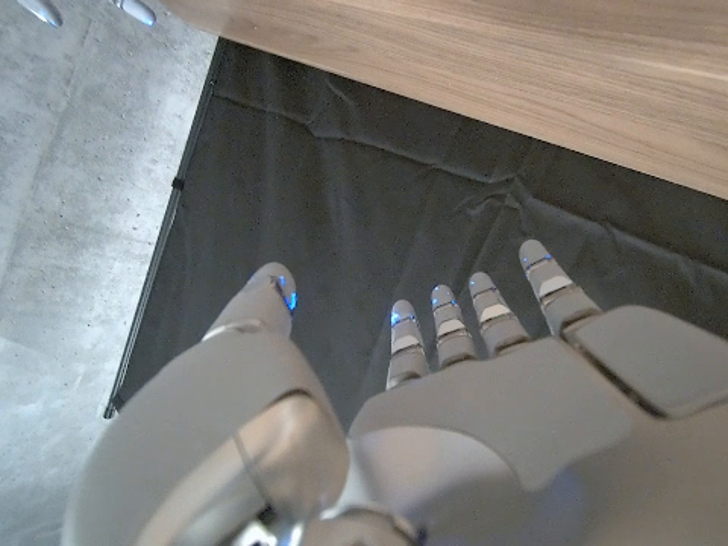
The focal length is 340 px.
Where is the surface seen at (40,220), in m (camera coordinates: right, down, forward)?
(-0.687, -0.102, 0.824)

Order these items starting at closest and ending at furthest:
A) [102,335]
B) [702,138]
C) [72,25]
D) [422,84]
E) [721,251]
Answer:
[702,138]
[721,251]
[422,84]
[72,25]
[102,335]

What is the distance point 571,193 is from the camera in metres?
0.381

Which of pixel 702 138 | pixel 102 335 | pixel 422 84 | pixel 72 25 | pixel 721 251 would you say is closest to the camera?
pixel 702 138

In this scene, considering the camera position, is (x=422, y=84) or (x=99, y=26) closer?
(x=422, y=84)

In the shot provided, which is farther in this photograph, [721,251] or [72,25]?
[72,25]

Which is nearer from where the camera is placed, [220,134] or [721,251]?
[721,251]

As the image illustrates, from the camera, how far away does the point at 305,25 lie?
0.499 meters

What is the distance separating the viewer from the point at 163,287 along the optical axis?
887 millimetres

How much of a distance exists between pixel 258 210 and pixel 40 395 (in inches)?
30.29

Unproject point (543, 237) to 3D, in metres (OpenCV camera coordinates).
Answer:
(0.220, -0.040, 0.388)

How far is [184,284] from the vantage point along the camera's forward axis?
0.833 meters

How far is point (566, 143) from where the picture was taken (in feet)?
1.273

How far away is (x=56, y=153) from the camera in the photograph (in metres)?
0.801

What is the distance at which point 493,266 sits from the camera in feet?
1.369

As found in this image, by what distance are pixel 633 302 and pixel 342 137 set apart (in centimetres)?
49.0

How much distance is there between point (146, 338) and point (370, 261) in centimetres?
68.0

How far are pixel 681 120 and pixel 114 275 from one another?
116.0 cm

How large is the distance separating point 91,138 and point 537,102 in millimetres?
916

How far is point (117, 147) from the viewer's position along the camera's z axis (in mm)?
863

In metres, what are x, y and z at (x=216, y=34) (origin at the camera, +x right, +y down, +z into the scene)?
(-0.318, -0.482, 0.803)

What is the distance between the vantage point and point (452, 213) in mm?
460

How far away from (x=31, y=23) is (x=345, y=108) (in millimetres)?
600
